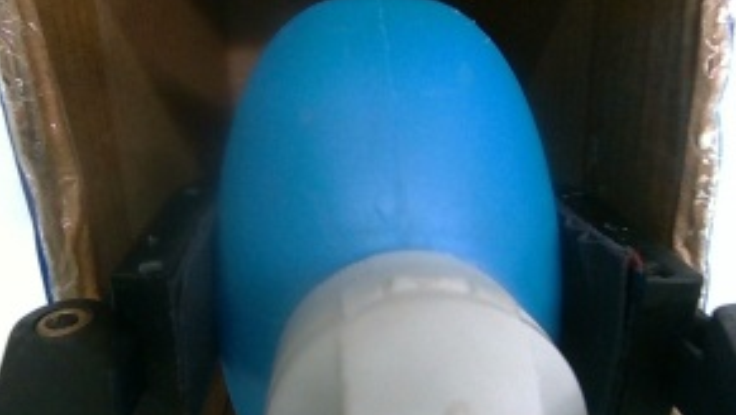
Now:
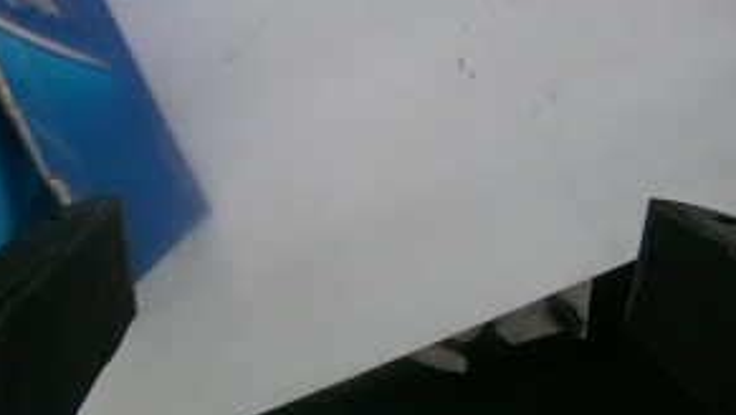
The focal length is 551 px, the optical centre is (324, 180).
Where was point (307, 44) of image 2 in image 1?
hidden
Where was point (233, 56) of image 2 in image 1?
hidden
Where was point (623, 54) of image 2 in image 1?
out of view
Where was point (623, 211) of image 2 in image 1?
out of view
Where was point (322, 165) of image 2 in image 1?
hidden
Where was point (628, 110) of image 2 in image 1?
out of view
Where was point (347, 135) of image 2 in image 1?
hidden
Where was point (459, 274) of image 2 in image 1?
out of view
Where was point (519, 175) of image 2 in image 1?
out of view
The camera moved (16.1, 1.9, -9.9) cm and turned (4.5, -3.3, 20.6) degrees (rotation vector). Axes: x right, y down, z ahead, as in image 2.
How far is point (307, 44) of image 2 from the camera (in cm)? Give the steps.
Match in image 1: hidden, so can't triangulate
Depth by eye ~ 33.5 cm
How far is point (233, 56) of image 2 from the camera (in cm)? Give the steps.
Match in image 1: hidden, so can't triangulate
Depth by eye ~ 33.5 cm
